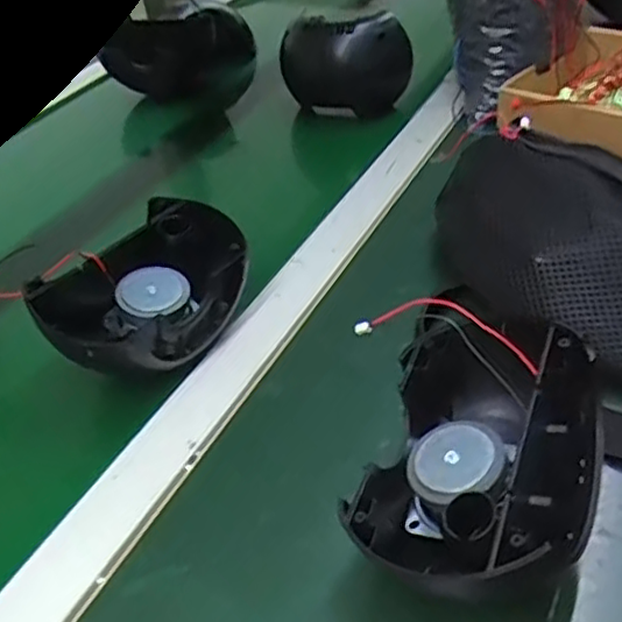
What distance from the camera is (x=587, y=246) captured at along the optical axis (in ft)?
1.340

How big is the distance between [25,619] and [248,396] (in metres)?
0.163

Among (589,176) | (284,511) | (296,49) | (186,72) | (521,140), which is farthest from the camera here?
(186,72)

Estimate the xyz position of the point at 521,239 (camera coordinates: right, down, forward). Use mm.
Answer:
(126, -43, 431)

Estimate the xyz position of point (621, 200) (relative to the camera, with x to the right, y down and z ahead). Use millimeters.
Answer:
(178, -63, 409)

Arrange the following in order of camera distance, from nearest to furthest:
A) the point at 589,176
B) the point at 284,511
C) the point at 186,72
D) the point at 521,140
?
the point at 284,511 < the point at 589,176 < the point at 521,140 < the point at 186,72

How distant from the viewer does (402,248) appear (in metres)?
0.511

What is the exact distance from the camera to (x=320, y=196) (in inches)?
30.62

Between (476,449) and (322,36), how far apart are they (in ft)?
1.574

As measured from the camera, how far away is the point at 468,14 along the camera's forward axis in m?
0.624

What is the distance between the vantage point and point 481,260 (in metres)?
0.451

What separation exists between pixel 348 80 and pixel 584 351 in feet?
1.470

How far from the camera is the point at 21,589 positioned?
342 millimetres

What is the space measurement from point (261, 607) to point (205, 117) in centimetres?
62.9

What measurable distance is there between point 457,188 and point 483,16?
0.201m

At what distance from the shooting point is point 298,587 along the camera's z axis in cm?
33.0

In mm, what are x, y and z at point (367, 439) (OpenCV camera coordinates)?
(31, 71, 398)

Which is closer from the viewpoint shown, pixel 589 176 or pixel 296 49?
pixel 589 176

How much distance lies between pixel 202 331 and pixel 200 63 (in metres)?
0.452

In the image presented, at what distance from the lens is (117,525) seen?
36.1cm

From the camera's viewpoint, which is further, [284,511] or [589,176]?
[589,176]

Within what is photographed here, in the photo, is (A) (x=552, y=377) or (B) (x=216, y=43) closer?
(A) (x=552, y=377)

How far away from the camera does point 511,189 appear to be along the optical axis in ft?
1.495
